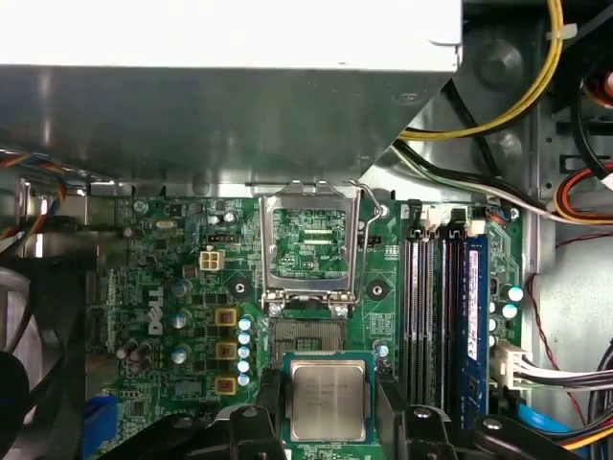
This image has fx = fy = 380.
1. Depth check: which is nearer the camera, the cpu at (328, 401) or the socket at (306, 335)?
cpu
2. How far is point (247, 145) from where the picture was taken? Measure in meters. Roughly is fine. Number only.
0.13
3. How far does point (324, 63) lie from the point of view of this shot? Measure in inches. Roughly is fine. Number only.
3
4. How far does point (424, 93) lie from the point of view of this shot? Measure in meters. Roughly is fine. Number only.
0.08
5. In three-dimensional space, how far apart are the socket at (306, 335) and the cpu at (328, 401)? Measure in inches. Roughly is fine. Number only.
2
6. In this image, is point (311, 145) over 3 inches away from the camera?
Yep.
